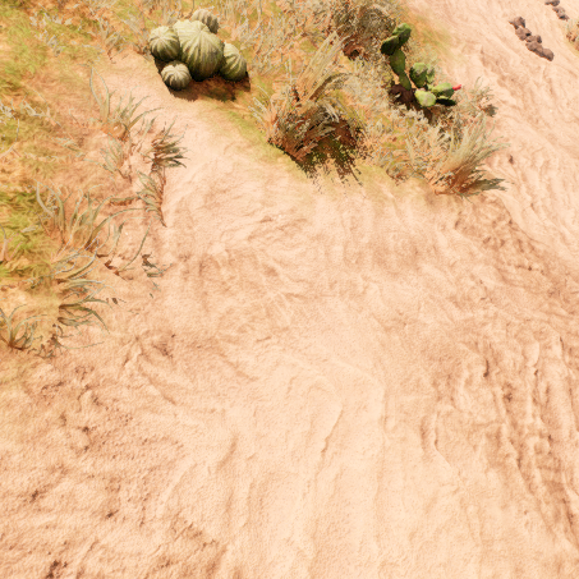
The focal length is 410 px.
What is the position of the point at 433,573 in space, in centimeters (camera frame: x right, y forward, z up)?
(51, 153, -101)

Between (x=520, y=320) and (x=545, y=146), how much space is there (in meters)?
2.15

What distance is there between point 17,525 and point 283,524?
77 cm

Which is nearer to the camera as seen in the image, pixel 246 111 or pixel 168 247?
pixel 168 247

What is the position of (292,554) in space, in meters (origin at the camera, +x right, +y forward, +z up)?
(0.00, 1.32, -0.83)

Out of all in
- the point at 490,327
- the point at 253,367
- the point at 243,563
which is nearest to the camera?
the point at 243,563

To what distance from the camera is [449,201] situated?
2.62 m

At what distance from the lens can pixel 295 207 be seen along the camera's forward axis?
6.48ft

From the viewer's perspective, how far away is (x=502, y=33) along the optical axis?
460 cm

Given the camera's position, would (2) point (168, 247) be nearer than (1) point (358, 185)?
Yes

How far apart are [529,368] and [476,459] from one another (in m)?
0.70

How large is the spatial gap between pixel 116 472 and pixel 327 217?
1.43 m

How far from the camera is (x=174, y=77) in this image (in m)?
1.88

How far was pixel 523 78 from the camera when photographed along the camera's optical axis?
423 cm

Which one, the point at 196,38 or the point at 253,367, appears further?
the point at 196,38

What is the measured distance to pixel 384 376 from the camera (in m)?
1.80

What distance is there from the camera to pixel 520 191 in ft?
10.3

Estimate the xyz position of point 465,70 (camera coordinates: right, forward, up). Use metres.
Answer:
(1.54, 3.64, 1.93)

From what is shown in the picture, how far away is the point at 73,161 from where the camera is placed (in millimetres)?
1541

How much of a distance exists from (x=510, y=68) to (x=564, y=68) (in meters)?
1.43

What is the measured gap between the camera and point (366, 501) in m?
1.51

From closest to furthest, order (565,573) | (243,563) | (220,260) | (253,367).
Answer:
1. (243,563)
2. (253,367)
3. (220,260)
4. (565,573)

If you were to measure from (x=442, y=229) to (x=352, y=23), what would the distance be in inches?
58.5
